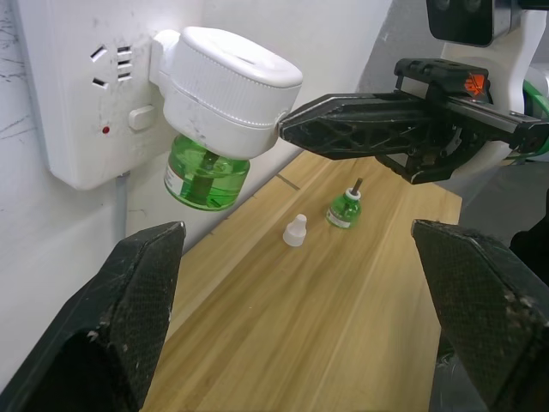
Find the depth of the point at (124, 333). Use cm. 6.3
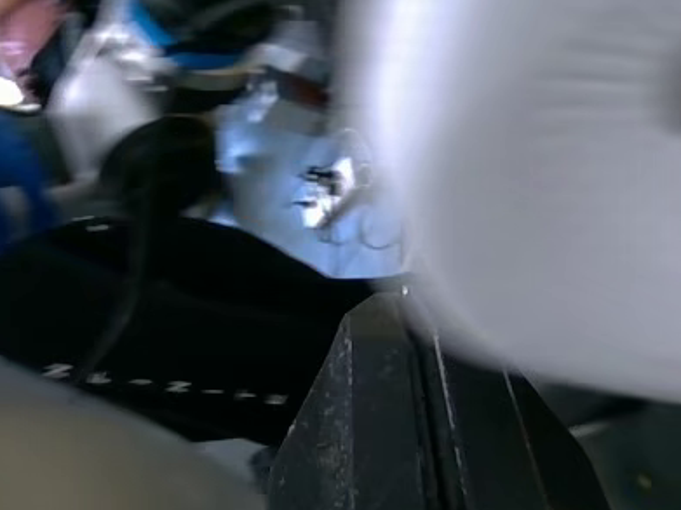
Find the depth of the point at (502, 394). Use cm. 7.2
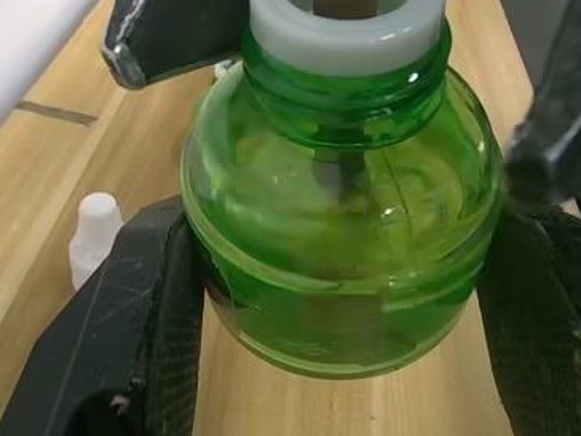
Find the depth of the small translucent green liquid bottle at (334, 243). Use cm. 7.0
